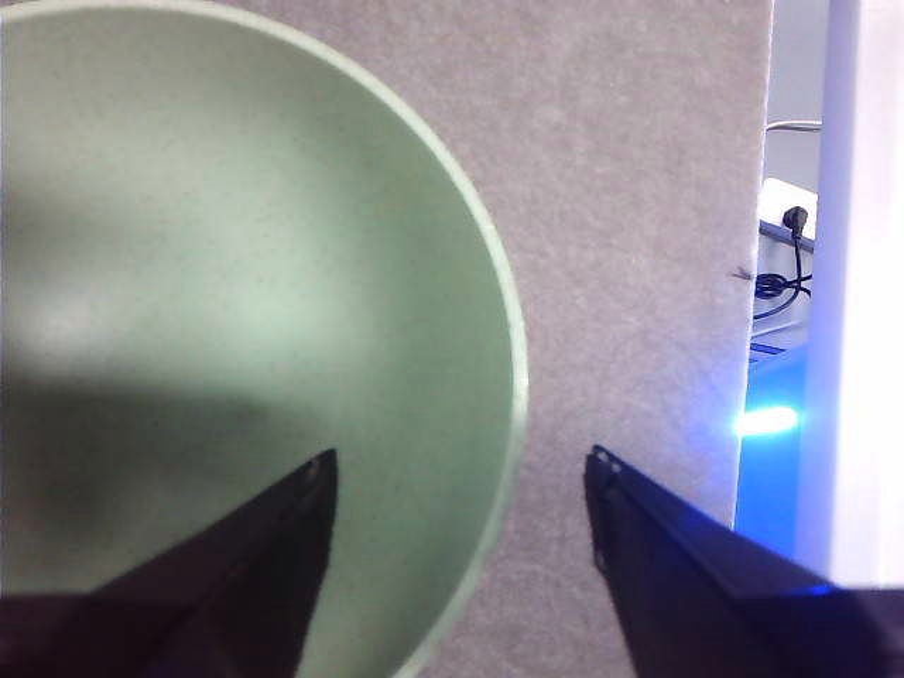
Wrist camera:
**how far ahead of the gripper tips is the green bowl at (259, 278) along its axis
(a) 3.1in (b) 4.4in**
(a) 3.1in

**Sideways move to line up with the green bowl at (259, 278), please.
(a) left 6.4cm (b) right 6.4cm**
(a) left 6.4cm

